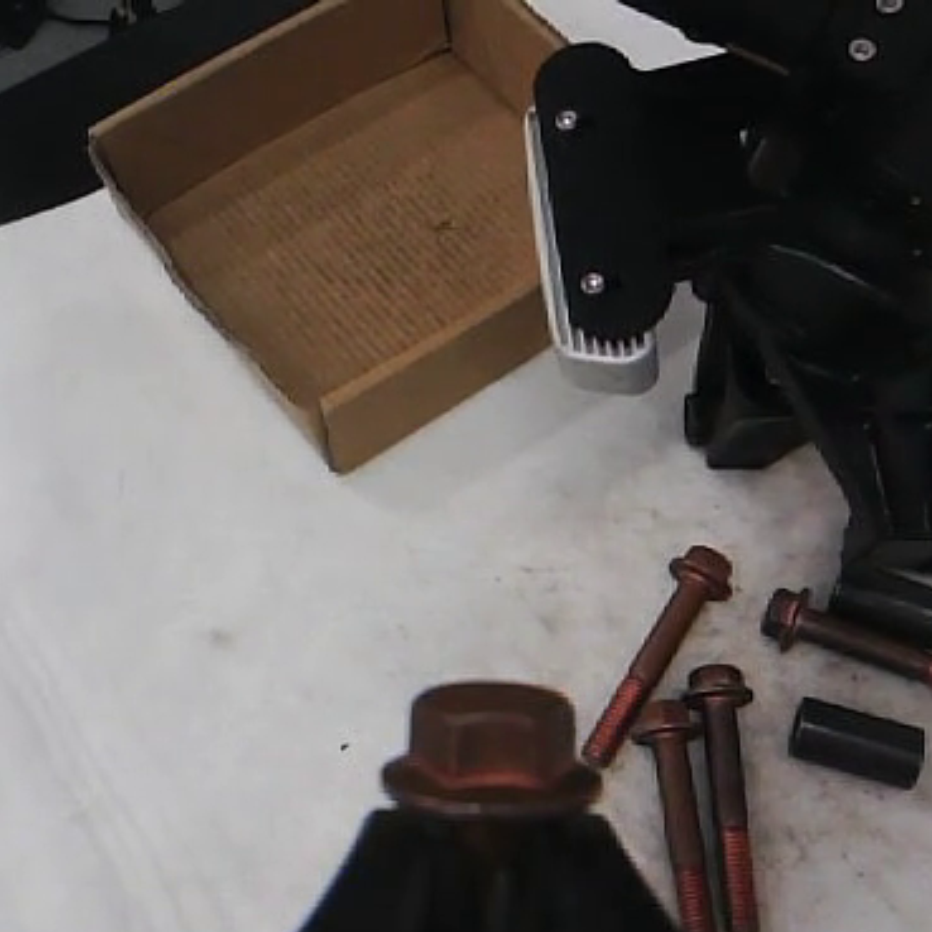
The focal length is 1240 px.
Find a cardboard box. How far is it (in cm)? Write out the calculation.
Location: (337, 228)
Edge pixels: (202, 312), (519, 114)
Span in the image = √((519 - 202)² + (312 - 114)²) = 374 px
Physical span ≈ 14.8 cm
Depth = focal length · physical span / span in the image = 1240 · 14.8 / 374 = 49.1 cm
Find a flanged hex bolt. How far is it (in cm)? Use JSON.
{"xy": [491, 751], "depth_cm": 11.3}
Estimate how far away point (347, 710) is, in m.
0.373
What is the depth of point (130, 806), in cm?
36.2
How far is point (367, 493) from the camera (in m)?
0.410
